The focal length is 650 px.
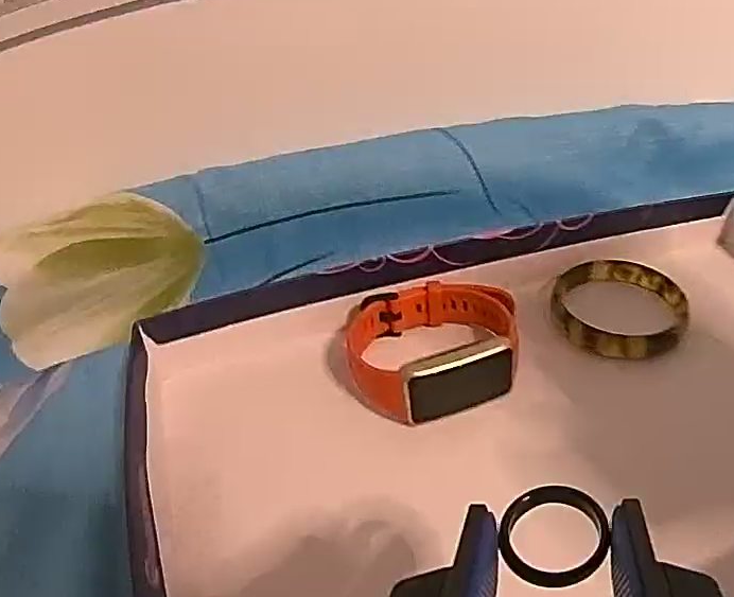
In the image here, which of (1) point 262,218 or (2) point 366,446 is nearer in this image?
(2) point 366,446

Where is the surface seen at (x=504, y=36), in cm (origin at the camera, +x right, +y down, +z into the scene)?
(6.7, -14.2, 32.8)

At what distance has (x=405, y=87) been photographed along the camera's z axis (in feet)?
1.09

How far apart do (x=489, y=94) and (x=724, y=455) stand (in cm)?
23.0

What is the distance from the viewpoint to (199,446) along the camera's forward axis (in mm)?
234

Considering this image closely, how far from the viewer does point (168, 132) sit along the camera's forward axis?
31.5cm

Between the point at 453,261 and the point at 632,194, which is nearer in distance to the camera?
the point at 453,261

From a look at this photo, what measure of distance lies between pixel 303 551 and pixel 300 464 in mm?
35

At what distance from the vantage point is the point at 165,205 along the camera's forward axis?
1.042 ft

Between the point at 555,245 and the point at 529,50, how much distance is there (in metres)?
0.12

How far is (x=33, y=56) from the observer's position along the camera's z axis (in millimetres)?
275

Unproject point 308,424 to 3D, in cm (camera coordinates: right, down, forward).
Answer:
(-2.3, 4.6, 23.8)

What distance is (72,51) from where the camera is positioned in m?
0.28

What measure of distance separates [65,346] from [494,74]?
0.891 feet

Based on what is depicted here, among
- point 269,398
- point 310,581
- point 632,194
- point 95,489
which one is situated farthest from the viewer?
point 632,194

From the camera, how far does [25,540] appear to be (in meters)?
0.21

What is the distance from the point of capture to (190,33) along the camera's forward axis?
29.2cm

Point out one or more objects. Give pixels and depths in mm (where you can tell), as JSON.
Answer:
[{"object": "mottled yellow-brown bangle", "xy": [616, 308]}, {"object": "thin black ring", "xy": [554, 540]}, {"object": "shallow white-lined box", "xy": [205, 477], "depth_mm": 222}, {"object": "orange smartwatch", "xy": [427, 361], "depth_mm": 223}]
